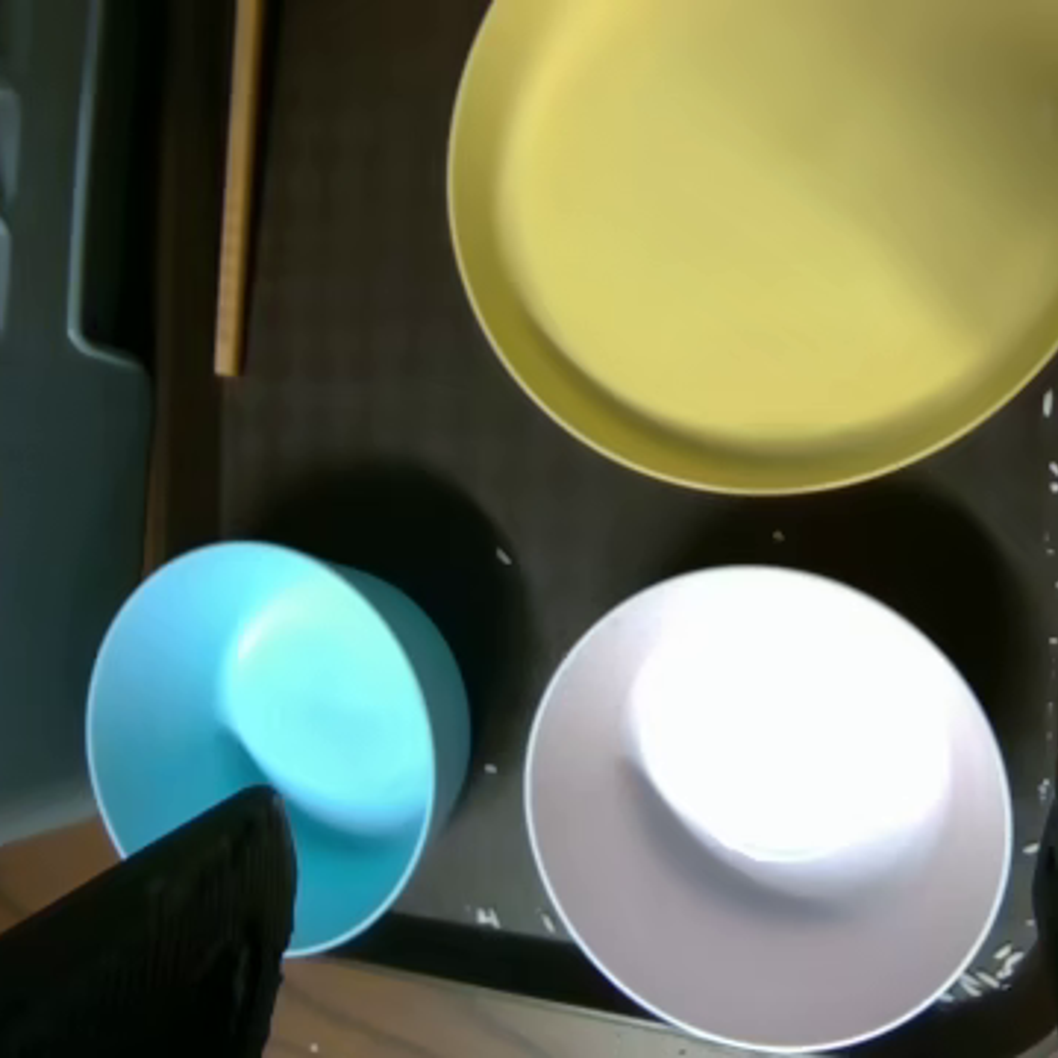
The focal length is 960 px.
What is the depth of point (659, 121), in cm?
27.7
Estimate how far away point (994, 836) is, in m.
0.225
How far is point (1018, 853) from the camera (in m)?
0.257
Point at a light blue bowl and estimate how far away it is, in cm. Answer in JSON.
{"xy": [271, 650], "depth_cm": 31.8}
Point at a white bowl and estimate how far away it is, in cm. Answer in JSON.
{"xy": [768, 806], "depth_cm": 27.3}
